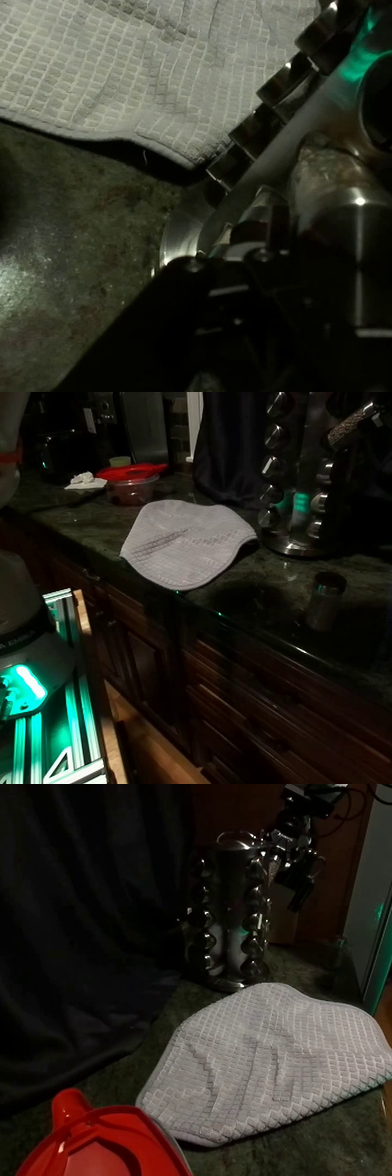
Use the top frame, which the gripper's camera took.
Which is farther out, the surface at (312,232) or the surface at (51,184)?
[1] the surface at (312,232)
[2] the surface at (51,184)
[2]
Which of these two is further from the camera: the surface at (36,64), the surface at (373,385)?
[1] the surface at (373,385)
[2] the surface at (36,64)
[2]
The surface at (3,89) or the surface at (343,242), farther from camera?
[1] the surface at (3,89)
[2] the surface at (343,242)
[1]
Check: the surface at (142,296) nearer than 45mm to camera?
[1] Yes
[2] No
[2]
